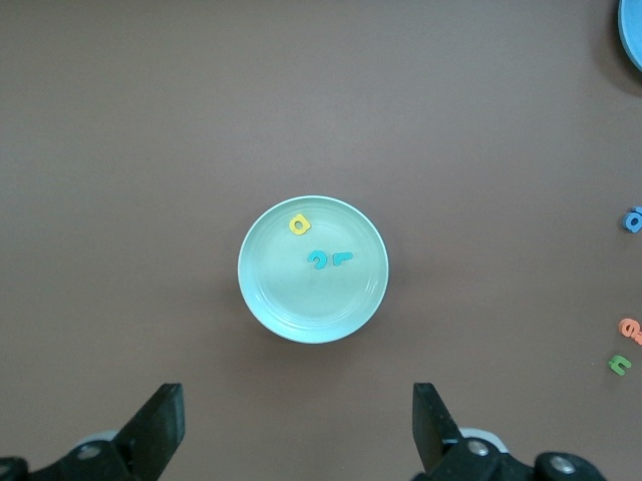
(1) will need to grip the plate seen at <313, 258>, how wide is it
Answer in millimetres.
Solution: 196 mm, roughly.
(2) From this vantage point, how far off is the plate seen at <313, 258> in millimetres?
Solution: 526 mm, roughly.
